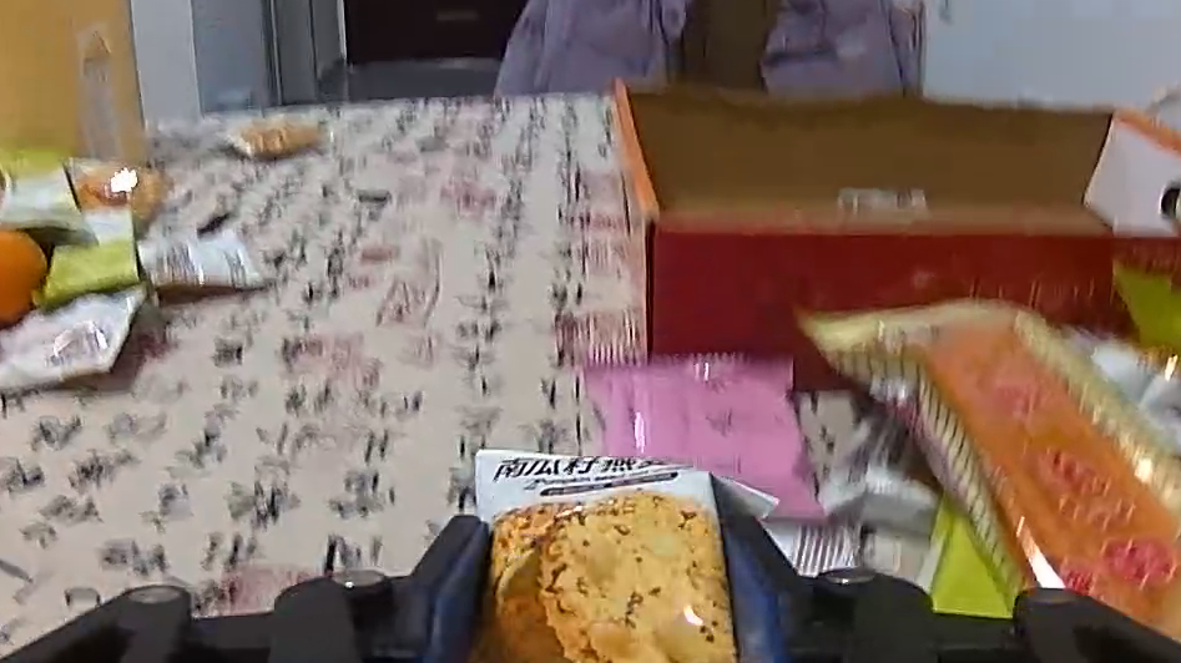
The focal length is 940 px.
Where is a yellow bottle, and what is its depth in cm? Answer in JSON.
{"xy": [41, 39], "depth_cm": 51.1}
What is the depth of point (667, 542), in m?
0.134
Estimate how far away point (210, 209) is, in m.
0.543
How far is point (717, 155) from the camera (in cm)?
53.4
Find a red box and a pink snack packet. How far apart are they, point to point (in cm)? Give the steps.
Red box: at (1033, 191), depth ~ 54.9 cm
Pink snack packet: at (721, 415), depth ~ 30.0 cm
Gap across the image ~ 25.9 cm
Depth gap = 54.9 - 30.0 = 24.9 cm
Distance = sqrt(gap across the image**2 + depth gap**2) = sqrt(25.9**2 + 24.9**2) = 35.9 cm
